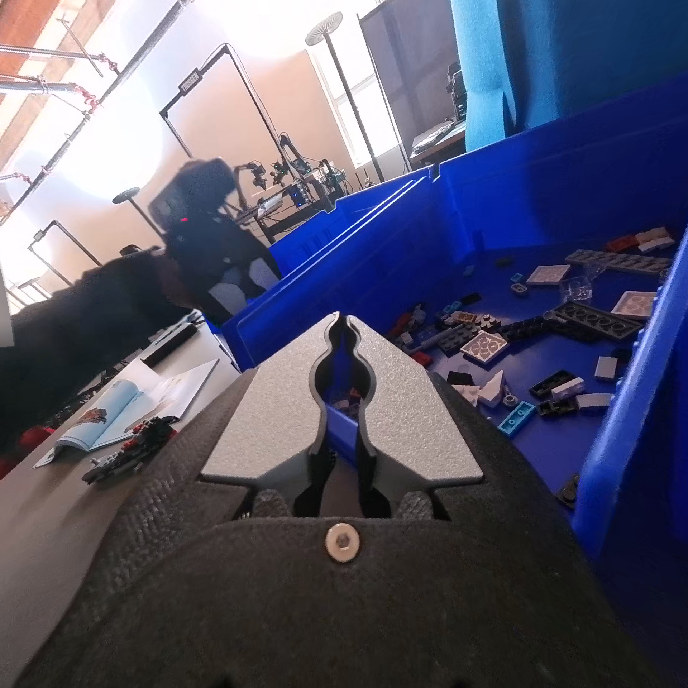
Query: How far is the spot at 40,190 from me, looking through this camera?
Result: Its depth is about 429.4 centimeters.
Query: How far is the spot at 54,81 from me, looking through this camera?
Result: Its depth is about 336.4 centimeters.
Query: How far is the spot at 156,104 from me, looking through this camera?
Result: Its depth is about 341.3 centimeters.
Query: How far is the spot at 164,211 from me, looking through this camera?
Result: Its depth is about 24.1 centimeters.
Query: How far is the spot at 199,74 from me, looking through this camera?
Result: Its depth is about 236.4 centimeters.
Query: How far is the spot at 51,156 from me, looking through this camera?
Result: Its depth is about 407.5 centimeters.
